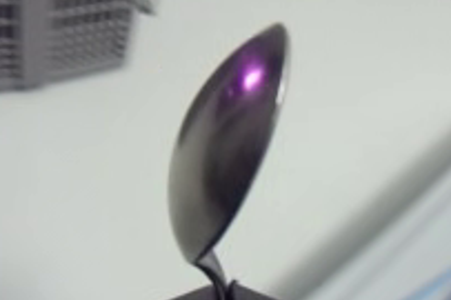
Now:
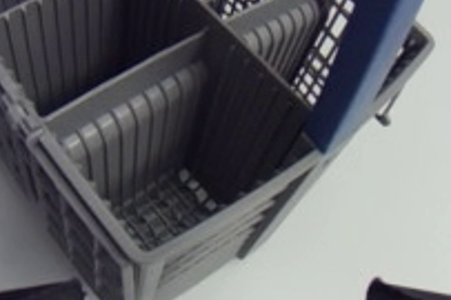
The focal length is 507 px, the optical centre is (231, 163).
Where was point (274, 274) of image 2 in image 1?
[73, 162]
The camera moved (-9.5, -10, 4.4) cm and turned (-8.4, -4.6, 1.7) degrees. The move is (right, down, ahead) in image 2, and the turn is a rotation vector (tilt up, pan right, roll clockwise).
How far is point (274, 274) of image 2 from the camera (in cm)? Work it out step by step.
Match in image 1: (73, 162)
Lens distortion: too large to triangulate
Depth ~ 25.9 cm
